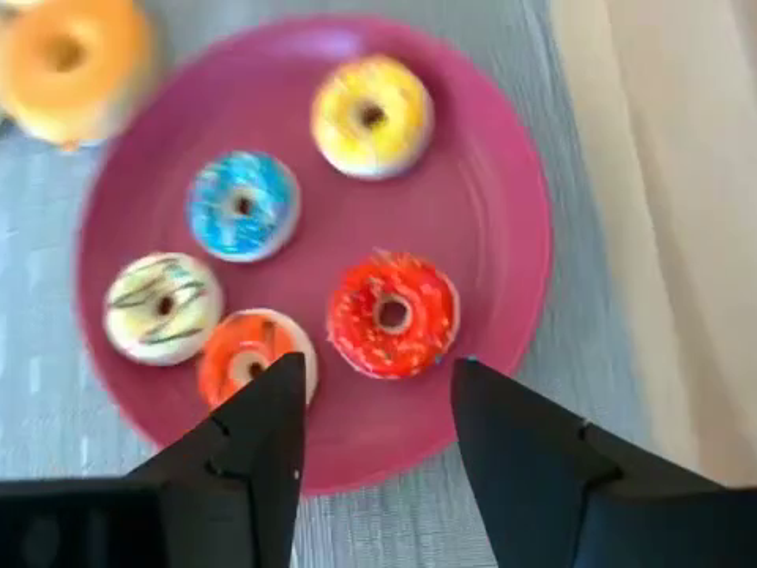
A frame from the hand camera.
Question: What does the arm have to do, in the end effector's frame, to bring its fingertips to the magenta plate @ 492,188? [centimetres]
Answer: Right 5.2 centimetres / up 2.3 centimetres / forward 11.4 centimetres.

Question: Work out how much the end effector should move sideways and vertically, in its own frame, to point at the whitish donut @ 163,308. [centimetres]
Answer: Left 8.6 centimetres / down 2.8 centimetres.

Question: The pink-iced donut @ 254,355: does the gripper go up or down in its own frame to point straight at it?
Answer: Down.

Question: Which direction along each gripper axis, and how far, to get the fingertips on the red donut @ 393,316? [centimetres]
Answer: Right 1.1 centimetres / down 2.4 centimetres / forward 9.1 centimetres.

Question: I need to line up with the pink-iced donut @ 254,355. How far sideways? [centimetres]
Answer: Left 4.4 centimetres.

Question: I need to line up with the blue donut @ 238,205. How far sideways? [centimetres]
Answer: Left 5.4 centimetres.

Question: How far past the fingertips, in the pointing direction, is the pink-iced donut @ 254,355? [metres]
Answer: 0.088 metres.

